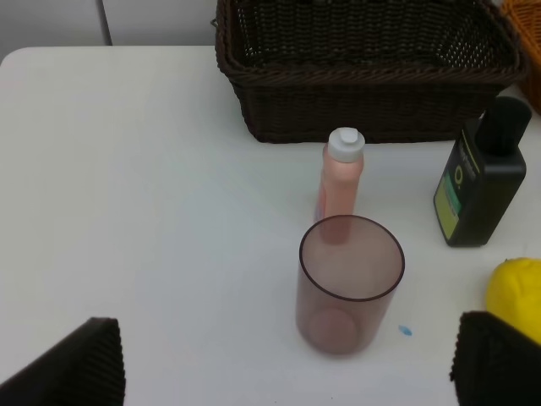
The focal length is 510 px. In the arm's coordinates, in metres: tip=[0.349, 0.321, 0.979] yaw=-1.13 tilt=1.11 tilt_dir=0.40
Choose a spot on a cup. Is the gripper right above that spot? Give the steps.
Cup: at (350, 282)
Where the gripper would land: below the image
Error right in the image ≈ 0.070 m
Error up in the image ≈ 0.142 m
Image right, in the arm's axes = (cos(yaw), sin(yaw)) = (cos(-1.13), sin(-1.13)) = (0.427, -0.904)
Image up, in the arm's axes = (-sin(yaw), cos(yaw)) = (0.904, 0.427)
Move = error right × image right + error up × image up = 0.070 × (0.427, -0.904) + 0.142 × (0.904, 0.427) = (0.158, -0.003) m
Target = tip + move = (0.349, 0.321) + (0.158, -0.003) = (0.507, 0.318) m
Length of the move = √(0.158² + (-0.003)²) = 0.158 m
Lined up (within 0.02 m)? 0.158 ≥ 0.02, so no
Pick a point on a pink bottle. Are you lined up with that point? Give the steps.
Pink bottle: at (342, 182)
Where the gripper would land: below the image
Error right in the image ≈ 0.067 m
Error up in the image ≈ 0.217 m
Image right, in the arm's axes = (cos(yaw), sin(yaw)) = (cos(-1.13), sin(-1.13)) = (0.427, -0.904)
Image up, in the arm's axes = (-sin(yaw), cos(yaw)) = (0.904, 0.427)
Move = error right × image right + error up × image up = 0.067 × (0.427, -0.904) + 0.217 × (0.904, 0.427) = (0.225, 0.032) m
Target = tip + move = (0.349, 0.321) + (0.225, 0.032) = (0.574, 0.353) m
Length of the move = √(0.225² + 0.032²) = 0.227 m
Lined up (within 0.02 m)? 0.227 ≥ 0.02, so no
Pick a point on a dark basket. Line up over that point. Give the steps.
Dark basket: at (364, 76)
Where the gripper would land: below the image
Error right in the image ≈ 0.096 m
Error up in the image ≈ 0.342 m
Image right, in the arm's axes = (cos(yaw), sin(yaw)) = (cos(-1.13), sin(-1.13)) = (0.427, -0.904)
Image up, in the arm's axes = (-sin(yaw), cos(yaw)) = (0.904, 0.427)
Move = error right × image right + error up × image up = 0.096 × (0.427, -0.904) + 0.342 × (0.904, 0.427) = (0.350, 0.059) m
Target = tip + move = (0.349, 0.321) + (0.350, 0.059) = (0.699, 0.380) m
Length of the move = √(0.350² + 0.059²) = 0.355 m
Lined up already (within 0.02 m)? 0.355 ≥ 0.02, so no
